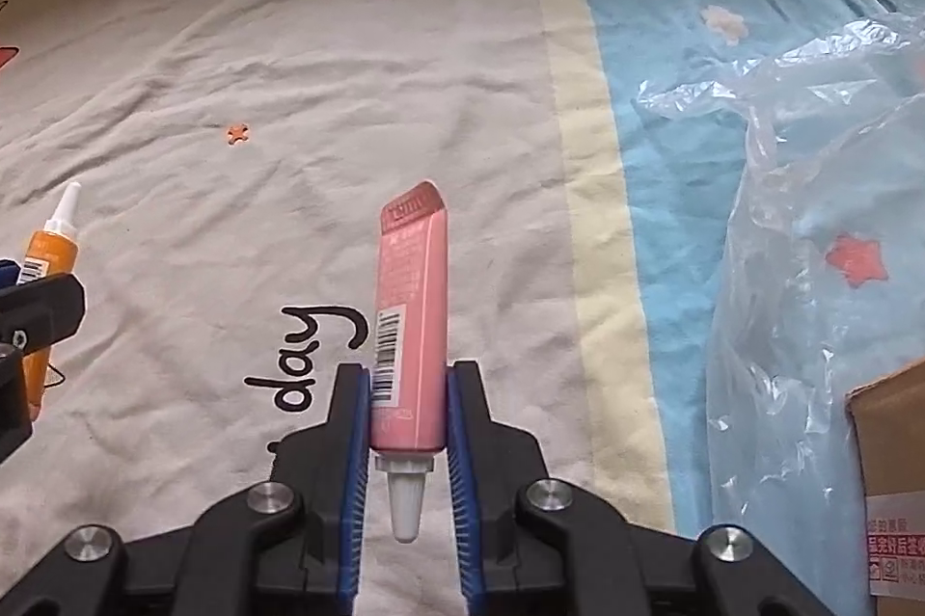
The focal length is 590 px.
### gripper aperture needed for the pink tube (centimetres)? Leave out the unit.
1.5

